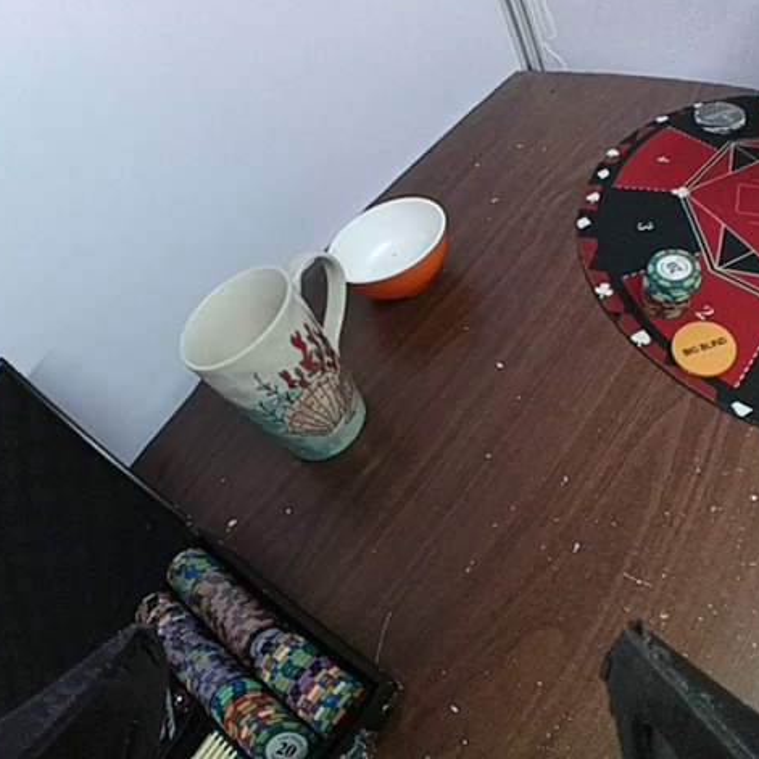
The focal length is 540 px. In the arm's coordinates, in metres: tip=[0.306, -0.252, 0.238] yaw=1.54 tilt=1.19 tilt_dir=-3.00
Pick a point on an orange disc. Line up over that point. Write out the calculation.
Orange disc: at (705, 348)
Where the gripper would land: (550, 728)
Gap right in the picture ≈ 0.154 m
Gap up in the picture ≈ 0.223 m
Picture right, in the arm's axes = (cos(yaw), sin(yaw)) = (cos(1.54), sin(1.54)) = (0.031, 1.000)
Picture up, in the arm's axes = (-sin(yaw), cos(yaw)) = (-1.000, 0.031)
Move = gap right · picture right + gap up · picture up = 0.154 · (0.031, 1.000) + 0.223 · (-1.000, 0.031) = (-0.218, 0.161) m
Goal = tip + move = (0.306, -0.252) + (-0.218, 0.161) = (0.088, -0.091) m
Distance to move = √((-0.218)² + 0.161²) = 0.271 m
Already lined up (within 0.02 m)? 0.271 ≥ 0.02, so no
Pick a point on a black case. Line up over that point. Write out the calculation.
Black case: at (20, 550)
Where the gripper would land: (550, 728)
Gap right in the picture ≈ -0.357 m
Gap up in the picture ≈ 0.107 m
Picture right, in the arm's axes = (cos(yaw), sin(yaw)) = (cos(1.54), sin(1.54)) = (0.031, 1.000)
Picture up, in the arm's axes = (-sin(yaw), cos(yaw)) = (-1.000, 0.031)
Move = gap right · picture right + gap up · picture up = -0.357 · (0.031, 1.000) + 0.107 · (-1.000, 0.031) = (-0.118, -0.354) m
Goal = tip + move = (0.306, -0.252) + (-0.118, -0.354) = (0.188, -0.606) m
Distance to move = √((-0.118)² + (-0.354)²) = 0.373 m
Already lined up (within 0.02 m)? 0.373 ≥ 0.02, so no
